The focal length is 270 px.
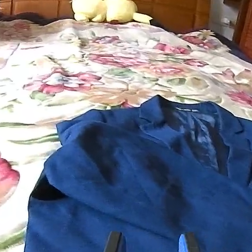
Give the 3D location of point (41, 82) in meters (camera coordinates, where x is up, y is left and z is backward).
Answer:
(0.116, 0.214, -0.672)

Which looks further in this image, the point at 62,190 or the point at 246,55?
the point at 246,55

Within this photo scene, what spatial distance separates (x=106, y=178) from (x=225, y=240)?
0.477 feet

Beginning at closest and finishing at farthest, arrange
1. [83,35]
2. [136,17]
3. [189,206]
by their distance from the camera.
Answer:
[189,206]
[83,35]
[136,17]

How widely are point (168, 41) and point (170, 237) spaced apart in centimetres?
127.0

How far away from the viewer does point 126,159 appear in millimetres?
338

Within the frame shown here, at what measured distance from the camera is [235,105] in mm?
673

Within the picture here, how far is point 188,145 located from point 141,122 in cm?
9.9

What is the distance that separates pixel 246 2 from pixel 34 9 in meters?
1.310

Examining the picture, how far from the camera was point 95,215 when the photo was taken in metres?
0.271

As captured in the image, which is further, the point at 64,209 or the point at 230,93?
the point at 230,93

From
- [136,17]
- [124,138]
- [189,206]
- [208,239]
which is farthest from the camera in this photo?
[136,17]

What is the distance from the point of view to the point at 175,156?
1.268 feet

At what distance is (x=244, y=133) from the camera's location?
0.514 m

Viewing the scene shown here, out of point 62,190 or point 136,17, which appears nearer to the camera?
point 62,190

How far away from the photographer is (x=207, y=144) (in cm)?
45.2

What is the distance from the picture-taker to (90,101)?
58.2 centimetres

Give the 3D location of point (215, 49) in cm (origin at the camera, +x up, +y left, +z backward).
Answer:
(45.3, -49.9, -148.1)

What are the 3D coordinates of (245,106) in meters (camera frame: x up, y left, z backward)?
(0.059, -0.316, -0.682)

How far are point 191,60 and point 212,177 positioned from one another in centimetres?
79.6

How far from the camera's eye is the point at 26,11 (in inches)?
61.48

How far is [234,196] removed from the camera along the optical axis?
1.079ft

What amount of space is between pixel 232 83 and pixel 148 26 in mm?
776
